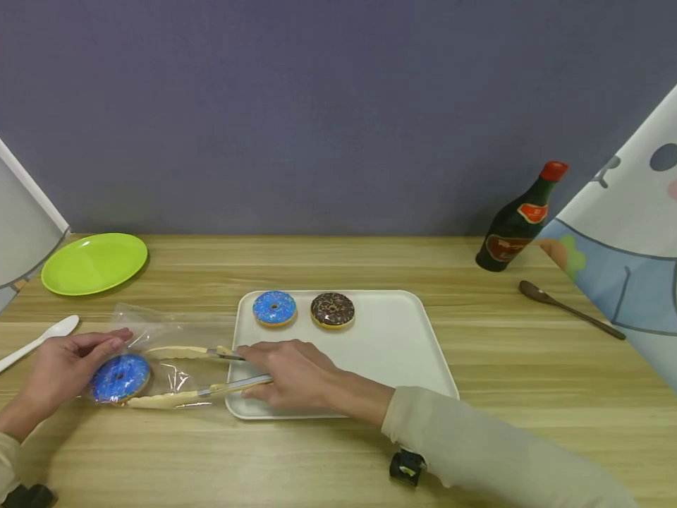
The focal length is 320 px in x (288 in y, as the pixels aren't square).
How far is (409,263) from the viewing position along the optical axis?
65.3 cm

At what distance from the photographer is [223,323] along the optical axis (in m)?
0.47

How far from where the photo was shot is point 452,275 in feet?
2.09

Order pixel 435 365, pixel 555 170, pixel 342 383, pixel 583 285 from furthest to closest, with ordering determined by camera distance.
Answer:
1. pixel 583 285
2. pixel 555 170
3. pixel 435 365
4. pixel 342 383

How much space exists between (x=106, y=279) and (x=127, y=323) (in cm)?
12.7

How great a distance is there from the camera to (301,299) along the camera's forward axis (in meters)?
0.54

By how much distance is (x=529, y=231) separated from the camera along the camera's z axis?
0.57 m

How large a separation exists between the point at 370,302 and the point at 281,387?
23.7cm

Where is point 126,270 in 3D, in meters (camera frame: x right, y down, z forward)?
(-0.372, 0.032, 0.517)

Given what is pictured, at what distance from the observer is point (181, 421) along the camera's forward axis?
1.224 ft

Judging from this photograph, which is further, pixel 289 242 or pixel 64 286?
pixel 289 242

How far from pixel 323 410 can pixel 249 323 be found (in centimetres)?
20.5

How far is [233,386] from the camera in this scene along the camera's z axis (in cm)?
38.4

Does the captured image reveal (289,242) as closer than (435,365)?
No

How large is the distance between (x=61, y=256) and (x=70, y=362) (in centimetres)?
27.8

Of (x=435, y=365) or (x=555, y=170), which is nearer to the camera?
(x=435, y=365)

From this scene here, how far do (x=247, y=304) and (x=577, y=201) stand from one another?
0.64 meters

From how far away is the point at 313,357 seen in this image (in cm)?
37.8

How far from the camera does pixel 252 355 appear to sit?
0.38 m

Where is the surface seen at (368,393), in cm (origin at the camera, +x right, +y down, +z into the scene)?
(3.1, 16.3, 34.2)

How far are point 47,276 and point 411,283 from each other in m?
0.64

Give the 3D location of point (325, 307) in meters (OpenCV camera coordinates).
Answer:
(-0.020, 0.094, 0.501)

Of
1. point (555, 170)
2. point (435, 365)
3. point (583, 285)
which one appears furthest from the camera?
point (583, 285)
